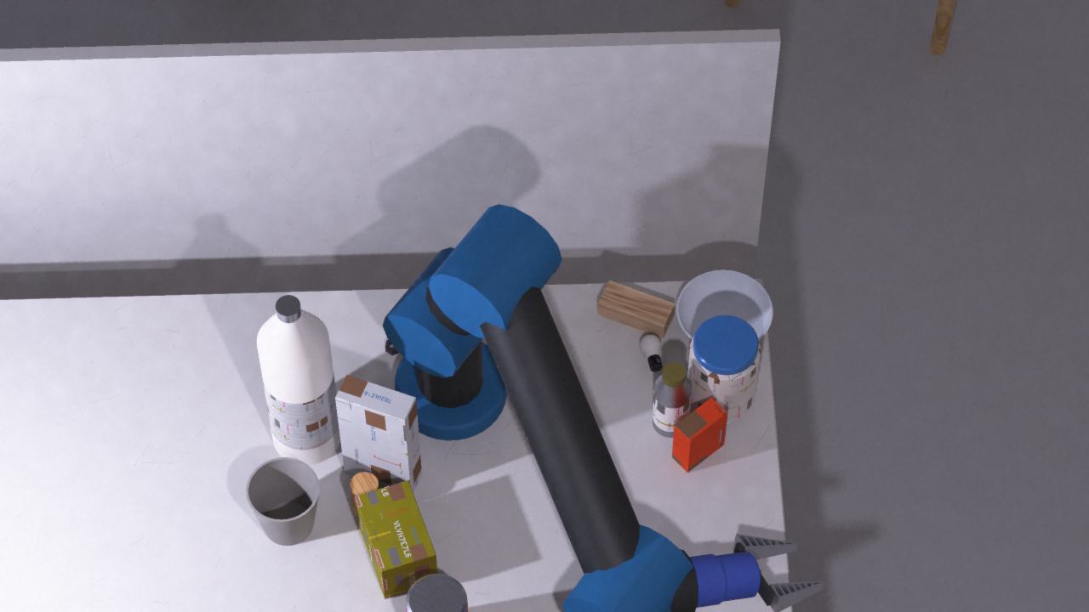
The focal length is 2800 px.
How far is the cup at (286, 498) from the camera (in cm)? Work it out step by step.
Actual span ~ 10.7 cm
Endpoints: (268, 460), (306, 537)
Apparent span = sqrt((306 - 268)**2 + (537 - 460)**2) = 86 px
Distance from the camera = focal length * actual span / apparent span = 2800 * 10.7 / 86 = 348.4 cm
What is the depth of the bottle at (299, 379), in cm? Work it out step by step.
Actual span ~ 8.6 cm
Endpoints: (263, 385), (333, 375)
Apparent span = sqrt((333 - 263)**2 + (385 - 375)**2) = 71 px
Distance from the camera = focal length * actual span / apparent span = 2800 * 8.6 / 71 = 339.2 cm
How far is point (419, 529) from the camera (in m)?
3.44
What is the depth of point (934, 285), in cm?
472.3
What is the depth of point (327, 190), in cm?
375.8
